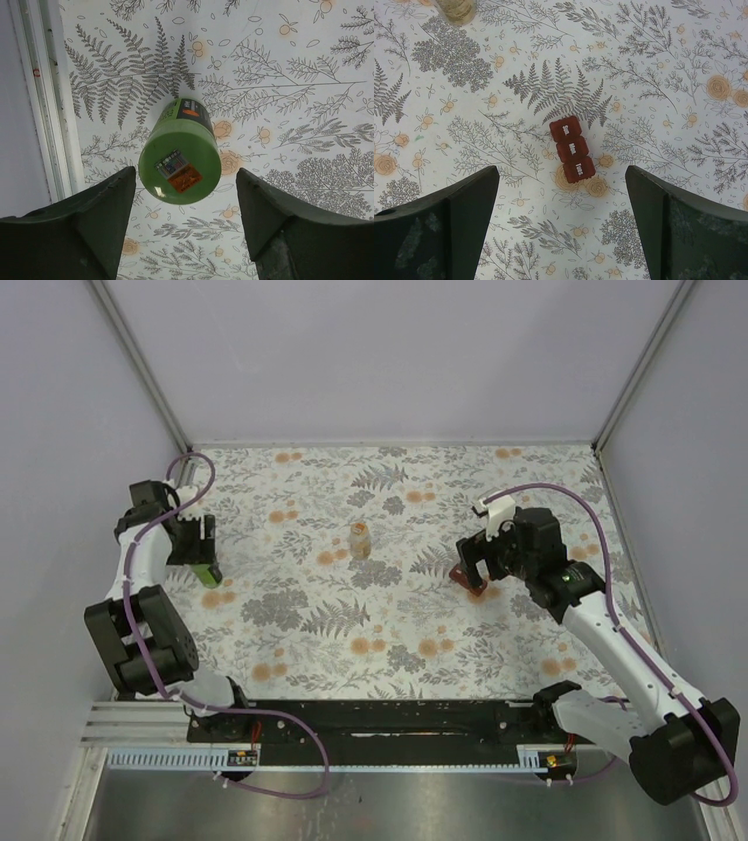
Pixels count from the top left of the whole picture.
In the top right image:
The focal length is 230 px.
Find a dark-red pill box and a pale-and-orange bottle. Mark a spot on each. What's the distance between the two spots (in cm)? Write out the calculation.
Dark-red pill box: pixel (571, 149), depth ≈ 30.3 cm
Pale-and-orange bottle: pixel (456, 8), depth ≈ 29.7 cm
Difference across the image ≈ 23.9 cm
Depth difference = 30.3 - 29.7 = 0.6 cm
Distance = √(difference across the image² + depth difference²) = √(23.9² + 0.6²) = 23.9 cm
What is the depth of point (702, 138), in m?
0.34
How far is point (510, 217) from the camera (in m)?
0.31
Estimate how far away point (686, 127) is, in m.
0.34
